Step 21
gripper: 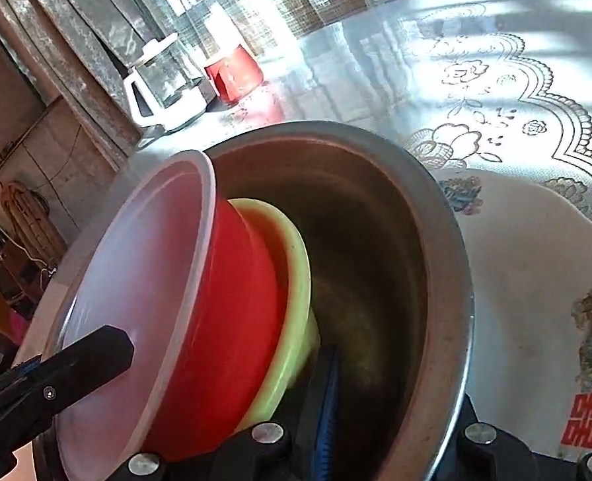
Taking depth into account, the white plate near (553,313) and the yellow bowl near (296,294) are 10.7 cm apart.
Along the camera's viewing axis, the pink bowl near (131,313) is 16.3 cm out.
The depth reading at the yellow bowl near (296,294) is 10.7 cm.
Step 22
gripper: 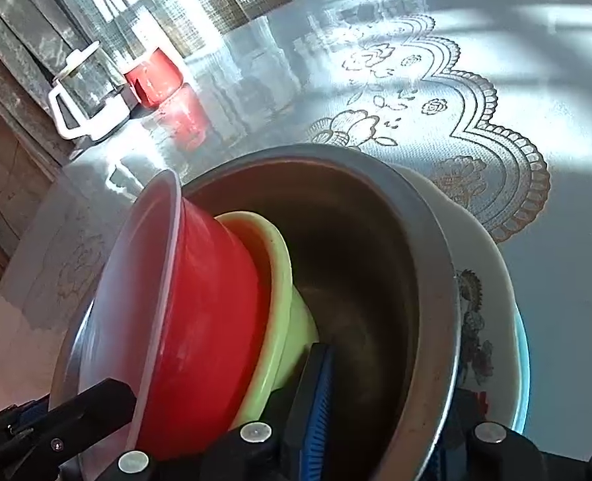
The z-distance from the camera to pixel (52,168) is 129.5 cm.
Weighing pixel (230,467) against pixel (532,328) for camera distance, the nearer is pixel (230,467).
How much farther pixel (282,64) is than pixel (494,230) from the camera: 30.7 cm.
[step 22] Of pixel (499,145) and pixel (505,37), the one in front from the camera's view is pixel (499,145).
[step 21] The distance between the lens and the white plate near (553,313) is 13.7 cm.
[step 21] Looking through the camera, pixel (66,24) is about 96.4 cm away.
